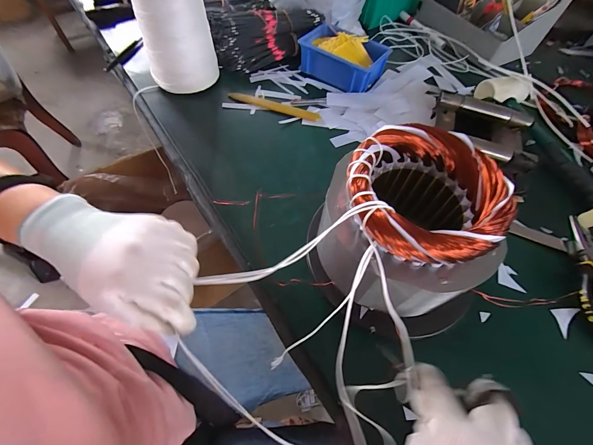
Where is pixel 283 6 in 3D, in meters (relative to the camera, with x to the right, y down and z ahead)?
(-0.026, -0.453, 0.603)

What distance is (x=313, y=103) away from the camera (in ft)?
1.68

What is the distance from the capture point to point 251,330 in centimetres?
47.7

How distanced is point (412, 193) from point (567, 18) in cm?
82.0

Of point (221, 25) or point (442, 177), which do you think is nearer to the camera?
point (442, 177)

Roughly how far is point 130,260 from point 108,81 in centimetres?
196.2

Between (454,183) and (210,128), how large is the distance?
0.38 metres

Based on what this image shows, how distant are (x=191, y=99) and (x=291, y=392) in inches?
21.28

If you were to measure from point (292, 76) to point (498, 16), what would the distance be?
41.7 cm

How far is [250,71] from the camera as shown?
0.55 m

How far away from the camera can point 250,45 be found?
0.54 meters

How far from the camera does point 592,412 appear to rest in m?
0.28

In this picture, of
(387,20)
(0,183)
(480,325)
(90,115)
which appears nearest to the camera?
(0,183)

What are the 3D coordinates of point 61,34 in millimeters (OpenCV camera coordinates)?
(-1522, -1217, 1866)

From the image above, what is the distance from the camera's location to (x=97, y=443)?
0.766 feet

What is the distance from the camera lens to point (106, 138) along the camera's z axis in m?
1.51

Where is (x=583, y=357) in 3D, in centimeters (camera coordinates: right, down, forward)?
(30.2, 14.2, 30.4)

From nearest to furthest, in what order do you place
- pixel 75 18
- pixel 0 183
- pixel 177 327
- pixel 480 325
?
pixel 177 327, pixel 0 183, pixel 480 325, pixel 75 18

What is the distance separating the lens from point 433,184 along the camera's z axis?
27.6 centimetres

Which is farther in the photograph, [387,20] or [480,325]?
[387,20]

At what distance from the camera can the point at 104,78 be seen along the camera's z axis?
1.70 metres

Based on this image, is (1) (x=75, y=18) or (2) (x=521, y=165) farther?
(1) (x=75, y=18)

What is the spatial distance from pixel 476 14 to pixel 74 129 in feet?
5.78
